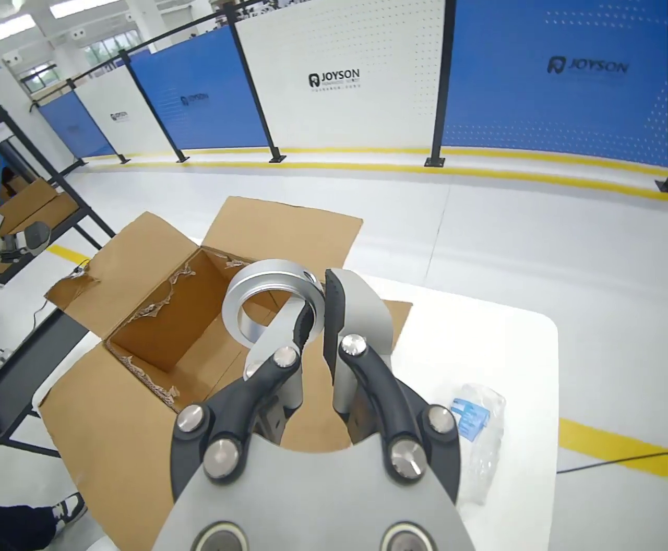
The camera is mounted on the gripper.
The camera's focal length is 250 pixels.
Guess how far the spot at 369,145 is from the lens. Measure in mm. 2168 mm.
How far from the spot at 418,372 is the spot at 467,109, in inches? 77.7 in.
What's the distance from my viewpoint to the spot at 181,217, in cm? 203.2 cm.
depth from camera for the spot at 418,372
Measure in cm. 40.9 cm.
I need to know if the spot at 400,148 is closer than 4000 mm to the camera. Yep.
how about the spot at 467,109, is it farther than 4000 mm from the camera Nope.
